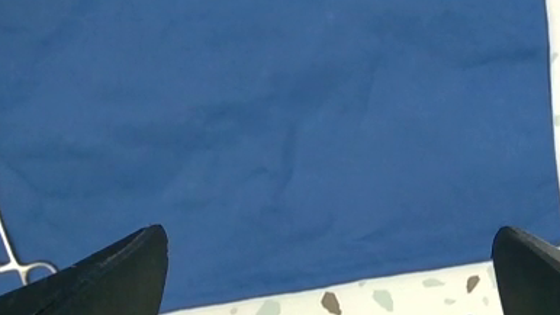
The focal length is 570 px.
- Along the line the hand is pointing, how far ahead of the fingertips does the cloth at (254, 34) lie in cm? Number only.
= 21.4
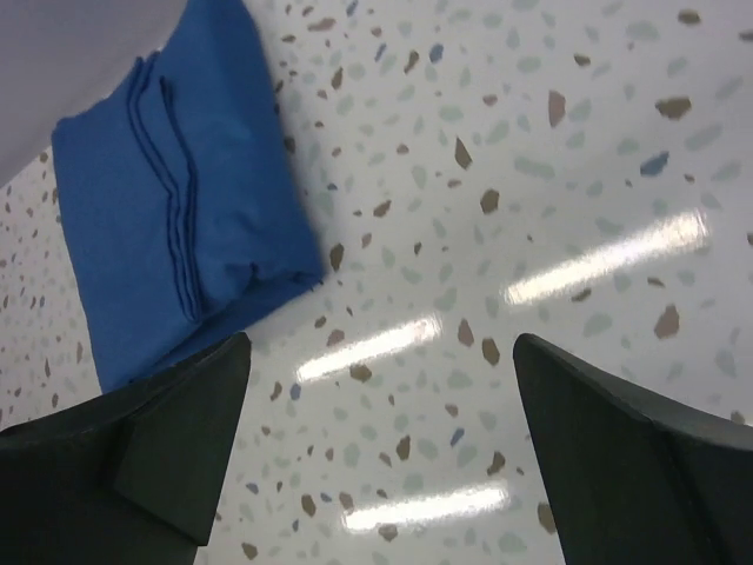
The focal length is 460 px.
- Along the line the hand is pointing, how far ahead of the fingertips does the cloth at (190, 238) lie in cm? Number only.
= 19.2
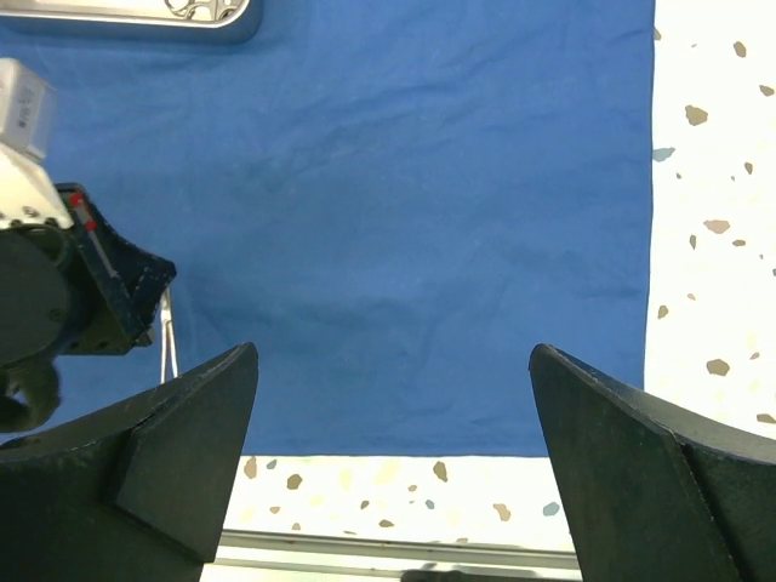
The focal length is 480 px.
- Along the line the hand is pointing, how far ahead of the fingertips does the tray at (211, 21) lie in cm? Number only.
= 30.6
